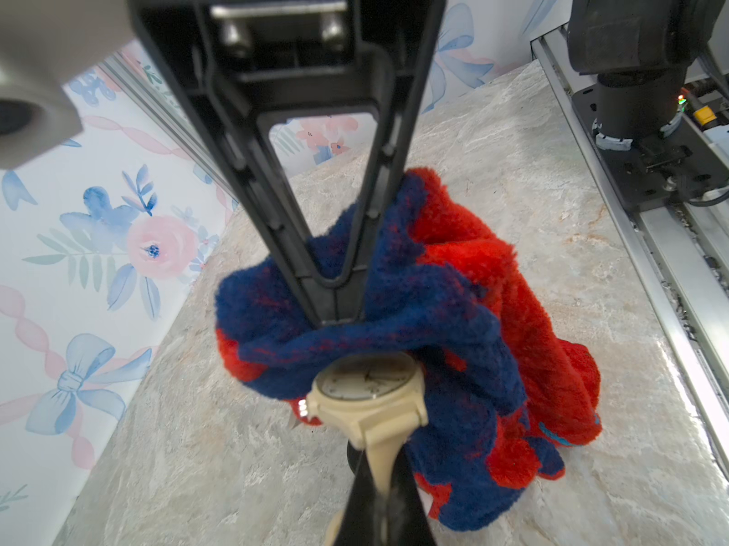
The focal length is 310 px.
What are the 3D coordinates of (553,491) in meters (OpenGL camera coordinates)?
(0.119, -0.129, -0.182)

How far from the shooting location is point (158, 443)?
0.422m

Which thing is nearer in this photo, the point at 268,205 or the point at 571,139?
the point at 268,205

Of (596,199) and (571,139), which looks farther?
(571,139)

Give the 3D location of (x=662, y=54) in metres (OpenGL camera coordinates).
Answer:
(0.211, 0.145, -0.204)

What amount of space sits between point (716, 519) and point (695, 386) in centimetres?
6.5

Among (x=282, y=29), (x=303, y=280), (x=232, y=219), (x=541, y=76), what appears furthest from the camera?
(x=232, y=219)

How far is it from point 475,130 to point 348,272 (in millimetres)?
439

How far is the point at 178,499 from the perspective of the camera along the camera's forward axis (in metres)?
0.348

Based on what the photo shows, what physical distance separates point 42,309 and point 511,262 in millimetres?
671

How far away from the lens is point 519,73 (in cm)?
45.9

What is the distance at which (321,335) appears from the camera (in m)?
0.078

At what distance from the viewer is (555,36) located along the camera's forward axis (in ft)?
1.505

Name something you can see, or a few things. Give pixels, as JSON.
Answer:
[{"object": "dial", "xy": [363, 380]}]

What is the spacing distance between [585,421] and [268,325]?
0.158 meters

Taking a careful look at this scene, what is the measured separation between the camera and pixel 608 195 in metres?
0.272

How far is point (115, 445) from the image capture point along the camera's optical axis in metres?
0.474

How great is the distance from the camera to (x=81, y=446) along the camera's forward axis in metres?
0.497
